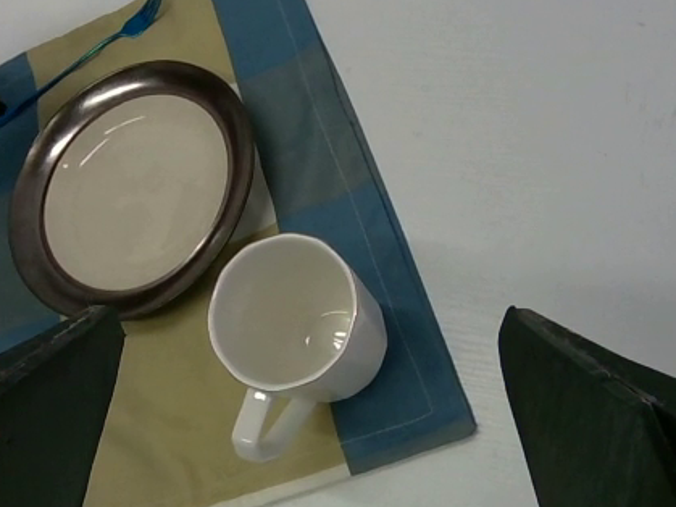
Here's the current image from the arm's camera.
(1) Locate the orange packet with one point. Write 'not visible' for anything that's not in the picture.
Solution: not visible
(2) From the camera's point of view, is the mug more than 29 centimetres away? Write 'not visible' for anything that's not in the picture.
Solution: yes
(3) Give the pixel coordinates of the plate. Write 'not visible' for anything that's not in the picture.
Solution: (x=134, y=191)
(4) The surface at (x=20, y=141) is it farther from camera than the surface at (x=542, y=159)?
Solution: yes
